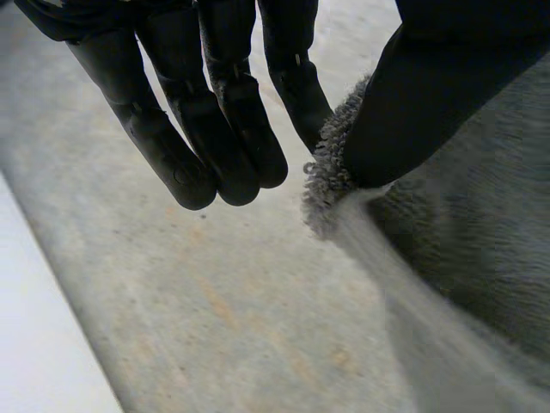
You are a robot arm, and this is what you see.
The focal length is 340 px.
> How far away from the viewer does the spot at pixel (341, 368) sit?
48.6 centimeters.
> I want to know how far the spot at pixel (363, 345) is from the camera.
48.9 centimeters.
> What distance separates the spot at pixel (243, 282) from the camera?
56.1 centimeters.
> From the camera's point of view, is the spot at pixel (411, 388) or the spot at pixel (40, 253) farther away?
The spot at pixel (40, 253).
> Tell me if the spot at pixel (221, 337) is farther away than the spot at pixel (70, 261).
No.
